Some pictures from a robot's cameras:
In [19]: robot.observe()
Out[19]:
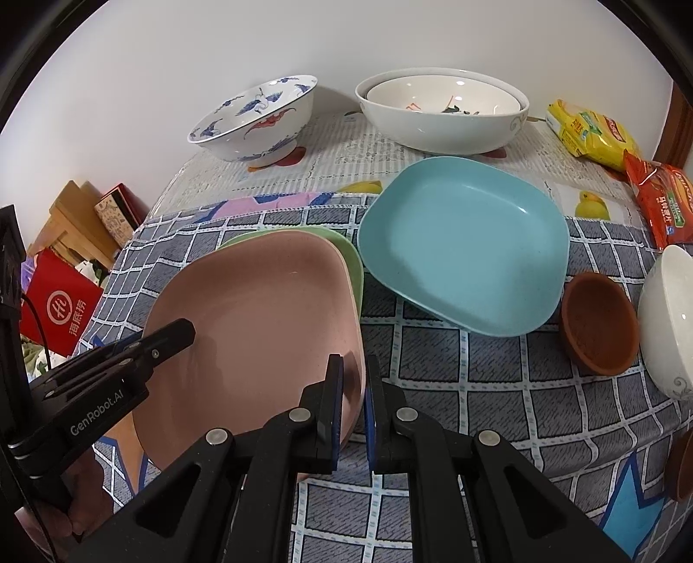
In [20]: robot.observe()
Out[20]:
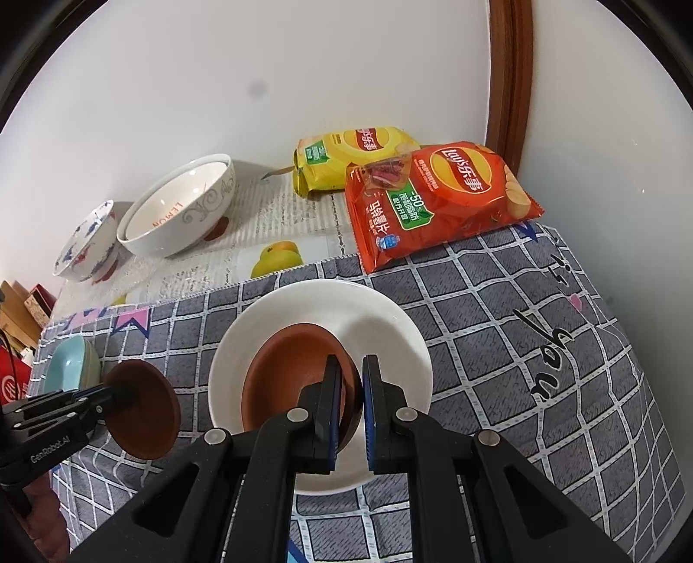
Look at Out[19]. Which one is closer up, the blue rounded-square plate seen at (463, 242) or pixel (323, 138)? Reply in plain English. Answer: Between the blue rounded-square plate seen at (463, 242) and pixel (323, 138), the one closer to the camera is the blue rounded-square plate seen at (463, 242).
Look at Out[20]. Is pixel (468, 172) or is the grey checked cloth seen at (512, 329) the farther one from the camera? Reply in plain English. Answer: Of pixel (468, 172) and the grey checked cloth seen at (512, 329), the more distant from the viewpoint is pixel (468, 172).
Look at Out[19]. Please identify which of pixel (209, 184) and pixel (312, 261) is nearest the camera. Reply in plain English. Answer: When pixel (209, 184) and pixel (312, 261) are compared by distance to the camera, the closer is pixel (312, 261).
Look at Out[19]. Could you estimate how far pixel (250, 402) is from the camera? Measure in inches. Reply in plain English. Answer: Along the camera's viewing axis, pixel (250, 402) is 5.4 inches out.
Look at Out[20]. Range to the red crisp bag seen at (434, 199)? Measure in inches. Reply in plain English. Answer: The red crisp bag seen at (434, 199) is at a depth of 8.5 inches.
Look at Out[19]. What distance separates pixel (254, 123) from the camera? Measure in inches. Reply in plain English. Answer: The camera depth at pixel (254, 123) is 8.4 inches.
